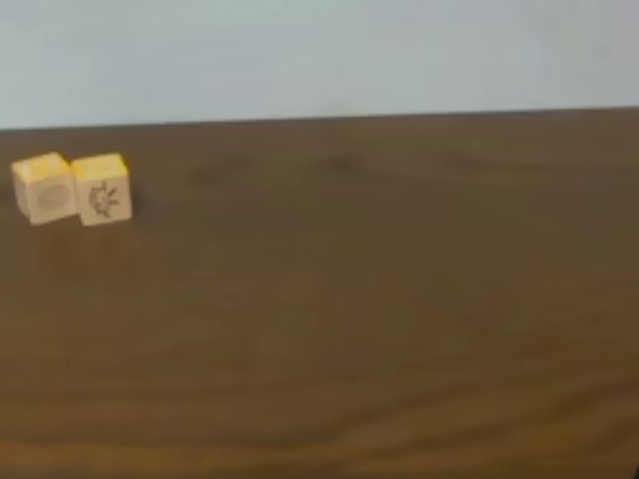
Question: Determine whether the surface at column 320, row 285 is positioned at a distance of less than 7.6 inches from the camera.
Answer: no

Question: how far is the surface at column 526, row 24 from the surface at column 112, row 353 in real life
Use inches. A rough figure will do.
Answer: 15 inches

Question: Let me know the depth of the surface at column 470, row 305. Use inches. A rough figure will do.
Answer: 16 inches

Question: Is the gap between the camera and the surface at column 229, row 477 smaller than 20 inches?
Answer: yes

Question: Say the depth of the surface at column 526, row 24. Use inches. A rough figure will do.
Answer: 23 inches

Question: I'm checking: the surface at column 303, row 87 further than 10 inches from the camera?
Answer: yes

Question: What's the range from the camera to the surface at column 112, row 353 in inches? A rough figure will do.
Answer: 15 inches

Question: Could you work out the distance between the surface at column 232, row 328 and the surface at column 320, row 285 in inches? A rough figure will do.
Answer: 2 inches

